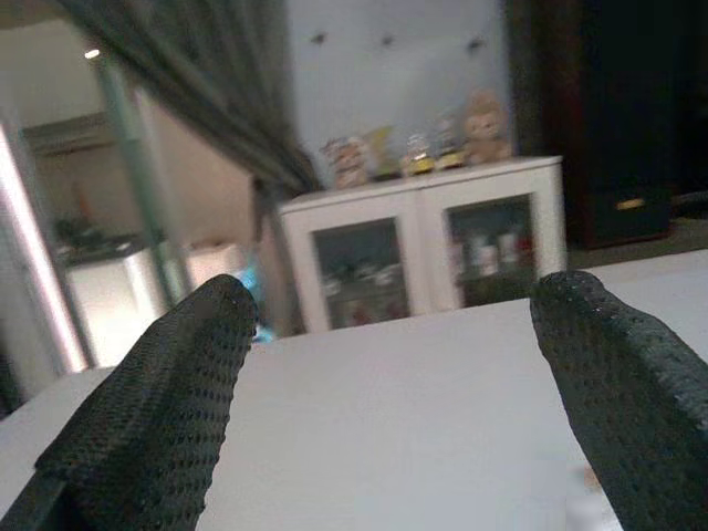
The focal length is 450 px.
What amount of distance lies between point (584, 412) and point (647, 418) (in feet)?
0.06

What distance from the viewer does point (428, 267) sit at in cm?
112.3

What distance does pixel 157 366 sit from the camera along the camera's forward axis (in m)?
0.07

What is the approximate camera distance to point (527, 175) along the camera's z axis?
42.01 inches

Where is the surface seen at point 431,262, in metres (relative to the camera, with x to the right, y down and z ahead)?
(0.185, -0.014, 1.120)

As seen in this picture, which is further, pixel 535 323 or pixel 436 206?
pixel 436 206

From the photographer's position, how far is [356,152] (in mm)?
1224

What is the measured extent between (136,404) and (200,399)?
1.4cm

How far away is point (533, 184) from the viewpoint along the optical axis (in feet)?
3.52

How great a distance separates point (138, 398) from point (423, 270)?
42.55 inches

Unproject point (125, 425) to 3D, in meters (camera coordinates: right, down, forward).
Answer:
(-0.030, 0.020, 0.058)

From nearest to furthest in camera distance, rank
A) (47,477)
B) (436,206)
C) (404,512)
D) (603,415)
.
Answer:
1. (47,477)
2. (603,415)
3. (404,512)
4. (436,206)

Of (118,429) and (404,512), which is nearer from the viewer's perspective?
(118,429)

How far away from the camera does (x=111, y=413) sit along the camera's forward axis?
2.33 inches

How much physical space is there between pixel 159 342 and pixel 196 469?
0.02 meters

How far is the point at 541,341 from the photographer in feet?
0.32

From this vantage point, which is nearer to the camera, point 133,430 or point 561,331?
point 133,430

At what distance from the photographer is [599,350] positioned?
7.6 centimetres

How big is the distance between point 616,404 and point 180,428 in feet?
0.22

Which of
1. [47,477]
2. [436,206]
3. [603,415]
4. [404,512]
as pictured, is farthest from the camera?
[436,206]

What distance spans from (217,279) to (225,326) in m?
0.01

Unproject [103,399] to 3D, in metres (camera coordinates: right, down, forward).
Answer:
(-0.034, 0.018, 0.061)

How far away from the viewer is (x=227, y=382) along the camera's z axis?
88 millimetres
